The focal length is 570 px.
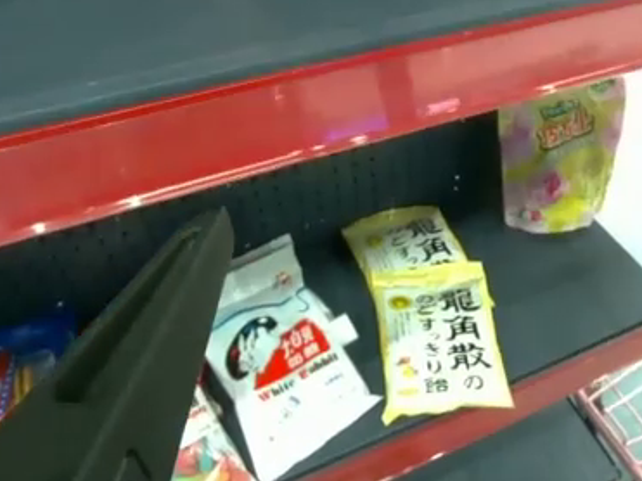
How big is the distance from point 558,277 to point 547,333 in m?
0.087

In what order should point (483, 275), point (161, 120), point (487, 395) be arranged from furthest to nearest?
point (483, 275), point (487, 395), point (161, 120)

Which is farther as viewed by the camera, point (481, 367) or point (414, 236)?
point (414, 236)

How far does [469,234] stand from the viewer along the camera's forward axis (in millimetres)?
732

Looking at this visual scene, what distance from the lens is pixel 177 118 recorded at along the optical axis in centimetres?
24.9

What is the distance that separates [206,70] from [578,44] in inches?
7.21

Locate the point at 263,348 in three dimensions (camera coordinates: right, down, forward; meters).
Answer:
(-0.055, 0.112, 0.595)

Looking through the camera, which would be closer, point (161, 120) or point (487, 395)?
point (161, 120)

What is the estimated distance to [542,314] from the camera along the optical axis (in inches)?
24.96

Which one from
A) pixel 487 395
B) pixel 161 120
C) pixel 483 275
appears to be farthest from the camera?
pixel 483 275

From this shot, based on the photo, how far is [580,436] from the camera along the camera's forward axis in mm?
913

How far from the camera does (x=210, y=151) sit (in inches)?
10.03

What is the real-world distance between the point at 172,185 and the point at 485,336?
432 millimetres

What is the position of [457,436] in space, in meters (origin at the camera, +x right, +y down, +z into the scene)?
(0.143, 0.206, 0.572)

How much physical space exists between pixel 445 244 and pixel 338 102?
0.467 m

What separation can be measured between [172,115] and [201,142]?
0.051 ft

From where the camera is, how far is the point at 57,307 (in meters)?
0.691

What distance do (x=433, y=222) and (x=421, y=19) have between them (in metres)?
0.482

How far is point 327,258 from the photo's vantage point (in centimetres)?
73.0

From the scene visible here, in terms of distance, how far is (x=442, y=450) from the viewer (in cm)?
57.6

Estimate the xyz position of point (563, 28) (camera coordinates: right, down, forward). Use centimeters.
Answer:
(12.3, -10.8, 27.4)

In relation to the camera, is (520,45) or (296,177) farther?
(296,177)

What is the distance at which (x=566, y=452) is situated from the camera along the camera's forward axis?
902 millimetres
